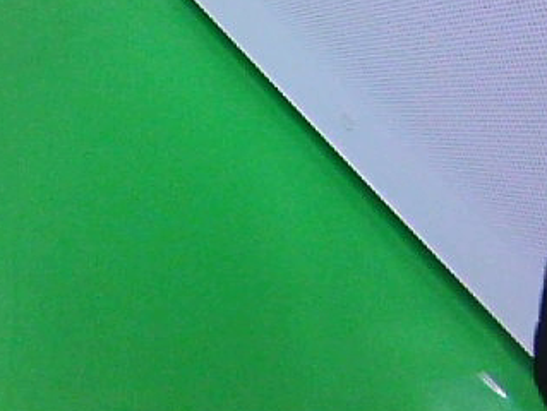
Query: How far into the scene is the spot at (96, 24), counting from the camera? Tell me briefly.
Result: In camera coordinates, the spot at (96, 24) has a depth of 51.4 centimeters.
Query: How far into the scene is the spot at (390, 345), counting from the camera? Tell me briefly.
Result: In camera coordinates, the spot at (390, 345) has a depth of 41.0 centimeters.
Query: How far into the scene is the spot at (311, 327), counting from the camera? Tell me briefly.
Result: In camera coordinates, the spot at (311, 327) has a depth of 41.1 centimeters.
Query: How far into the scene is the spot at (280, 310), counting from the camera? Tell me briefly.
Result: In camera coordinates, the spot at (280, 310) has a depth of 41.4 centimeters.
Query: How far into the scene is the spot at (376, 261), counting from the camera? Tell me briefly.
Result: In camera coordinates, the spot at (376, 261) has a depth of 43.6 centimeters.
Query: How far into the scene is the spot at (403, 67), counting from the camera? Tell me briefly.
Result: In camera coordinates, the spot at (403, 67) has a depth of 38.9 centimeters.
